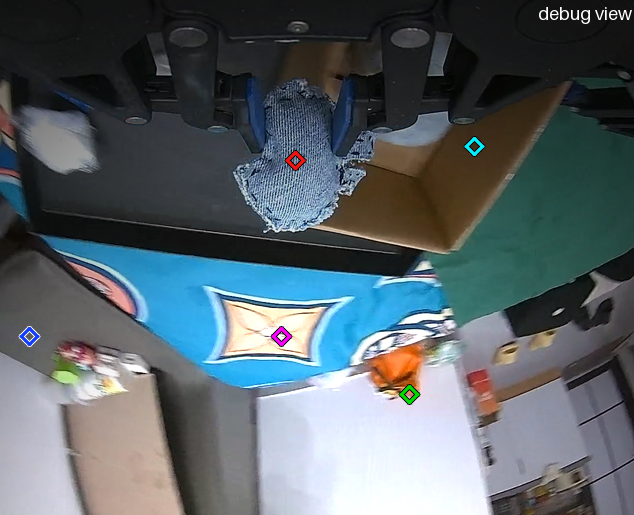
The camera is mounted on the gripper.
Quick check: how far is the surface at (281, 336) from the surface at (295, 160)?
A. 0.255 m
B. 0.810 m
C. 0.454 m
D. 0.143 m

C

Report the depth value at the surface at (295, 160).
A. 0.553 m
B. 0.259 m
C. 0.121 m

C

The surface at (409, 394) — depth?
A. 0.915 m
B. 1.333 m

B

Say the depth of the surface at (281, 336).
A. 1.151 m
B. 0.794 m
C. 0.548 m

C

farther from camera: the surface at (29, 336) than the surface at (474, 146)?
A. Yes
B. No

A

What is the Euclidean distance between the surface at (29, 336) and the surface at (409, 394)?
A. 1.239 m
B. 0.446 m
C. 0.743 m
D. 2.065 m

A

